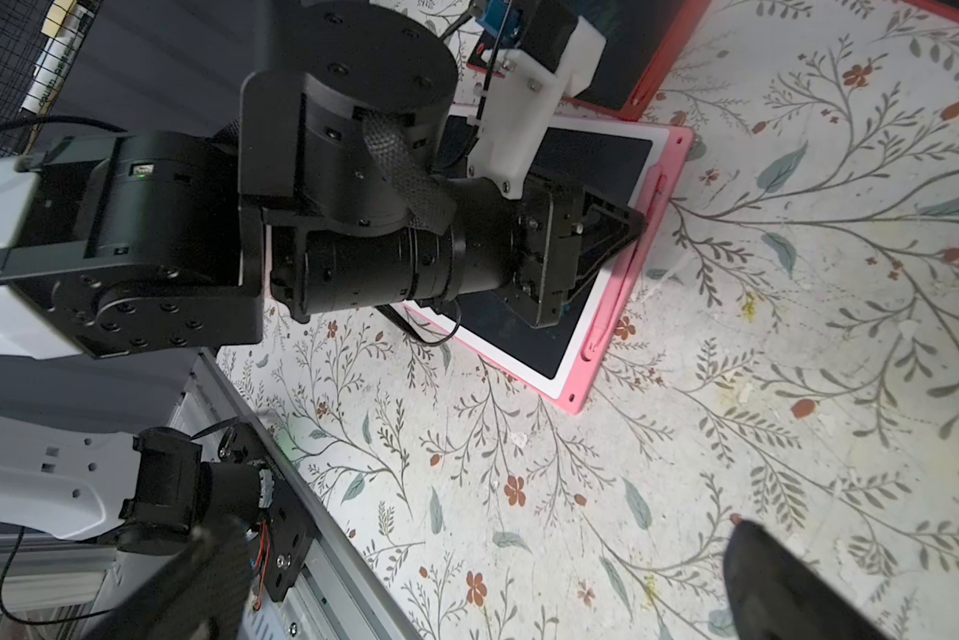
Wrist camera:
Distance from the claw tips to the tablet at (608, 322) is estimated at 23.3 cm.
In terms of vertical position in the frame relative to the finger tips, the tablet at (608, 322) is further up.
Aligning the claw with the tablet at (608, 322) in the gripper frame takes 7.3 cm to the right and 8.3 cm down.
